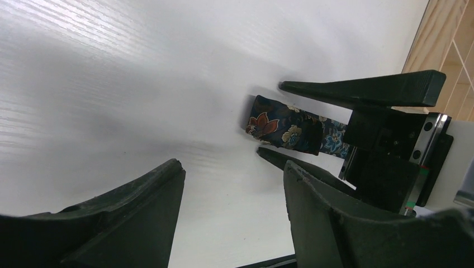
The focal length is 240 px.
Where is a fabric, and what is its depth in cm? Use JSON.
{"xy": [287, 128], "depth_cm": 20.7}
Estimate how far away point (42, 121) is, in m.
0.133
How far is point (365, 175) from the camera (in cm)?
19.1
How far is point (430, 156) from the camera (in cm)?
16.0
